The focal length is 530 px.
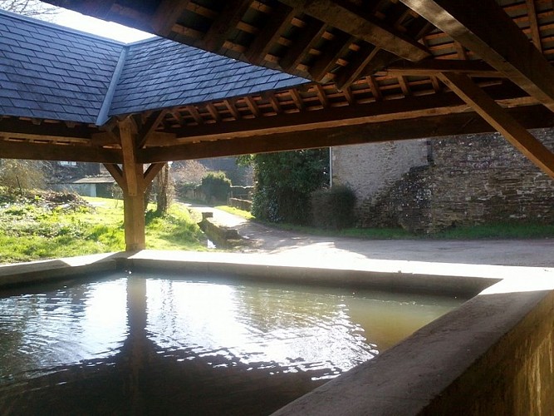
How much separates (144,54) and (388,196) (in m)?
8.27

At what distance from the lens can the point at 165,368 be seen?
3789mm

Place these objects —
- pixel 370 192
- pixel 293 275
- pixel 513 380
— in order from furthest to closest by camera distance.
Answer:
1. pixel 370 192
2. pixel 293 275
3. pixel 513 380

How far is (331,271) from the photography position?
6.14 m

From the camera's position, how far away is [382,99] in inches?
234

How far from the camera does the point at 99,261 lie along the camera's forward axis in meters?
7.57

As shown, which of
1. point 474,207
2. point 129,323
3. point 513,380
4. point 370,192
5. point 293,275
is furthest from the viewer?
point 370,192

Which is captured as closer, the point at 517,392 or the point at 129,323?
the point at 517,392

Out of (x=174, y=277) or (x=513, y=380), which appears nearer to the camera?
(x=513, y=380)

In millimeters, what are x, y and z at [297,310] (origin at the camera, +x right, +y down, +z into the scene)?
(204, 1010, 5258)

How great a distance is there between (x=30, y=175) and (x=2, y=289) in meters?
9.38

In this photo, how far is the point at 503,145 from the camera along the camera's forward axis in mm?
12438

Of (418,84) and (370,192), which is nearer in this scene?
(418,84)

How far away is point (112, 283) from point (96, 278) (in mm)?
470

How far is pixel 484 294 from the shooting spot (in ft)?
13.5

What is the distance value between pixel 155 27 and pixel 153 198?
16.9m

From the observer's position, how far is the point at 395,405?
183 cm

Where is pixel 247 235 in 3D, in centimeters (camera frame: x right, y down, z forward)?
(-79, 76, 1449)

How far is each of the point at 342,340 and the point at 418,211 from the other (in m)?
9.88

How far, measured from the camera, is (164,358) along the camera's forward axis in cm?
400

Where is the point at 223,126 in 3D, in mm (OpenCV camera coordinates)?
(-745, -1118, 7371)

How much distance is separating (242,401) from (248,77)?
162 inches

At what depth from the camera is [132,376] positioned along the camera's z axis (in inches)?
143
